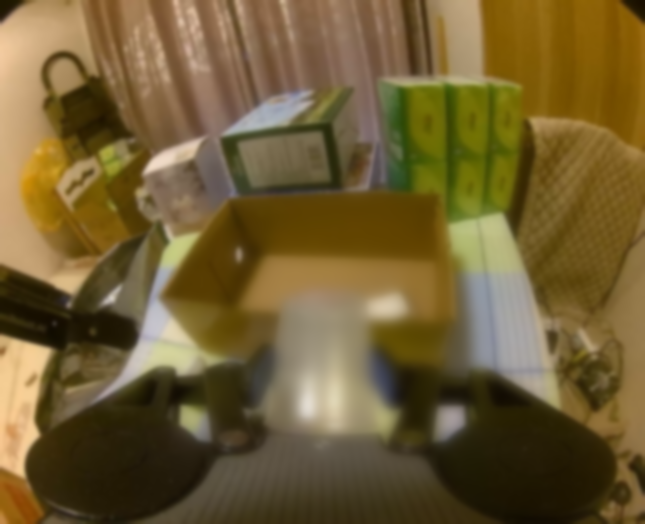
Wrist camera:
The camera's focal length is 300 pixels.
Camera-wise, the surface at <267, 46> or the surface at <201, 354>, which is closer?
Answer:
surface at <201, 354>
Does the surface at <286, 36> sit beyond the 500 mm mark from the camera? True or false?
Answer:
True.
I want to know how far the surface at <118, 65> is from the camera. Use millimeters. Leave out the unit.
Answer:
1153
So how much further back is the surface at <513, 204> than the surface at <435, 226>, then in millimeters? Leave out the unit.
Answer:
179
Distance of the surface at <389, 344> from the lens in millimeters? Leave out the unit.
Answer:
280
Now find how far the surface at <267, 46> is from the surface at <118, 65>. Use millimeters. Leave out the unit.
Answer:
994
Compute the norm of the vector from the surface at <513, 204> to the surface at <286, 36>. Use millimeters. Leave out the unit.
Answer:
1206
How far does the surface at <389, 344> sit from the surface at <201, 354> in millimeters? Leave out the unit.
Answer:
287
